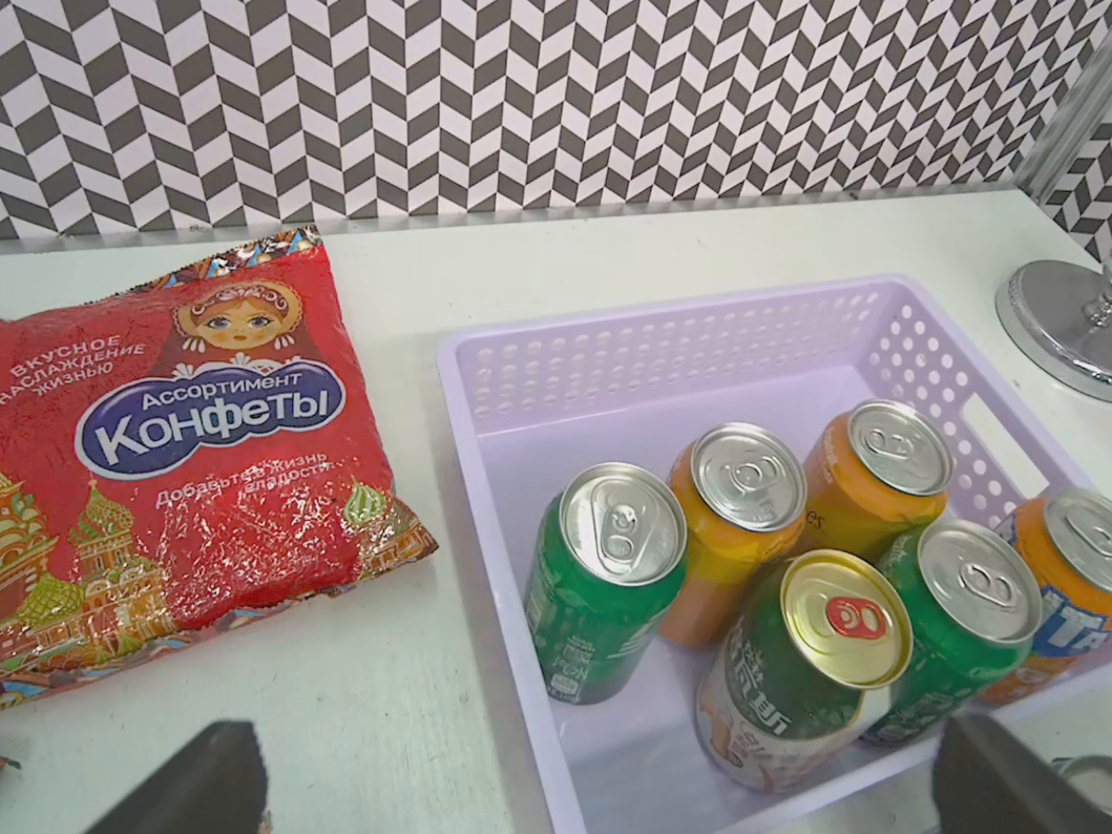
the lavender basket-the gold-topped can located at (x=815, y=650) closer to camera	The gold-topped can
length of the gold-topped can located at (x=815, y=650)	11 centimeters
depth of the corner orange can located at (x=1082, y=541)	33 centimeters
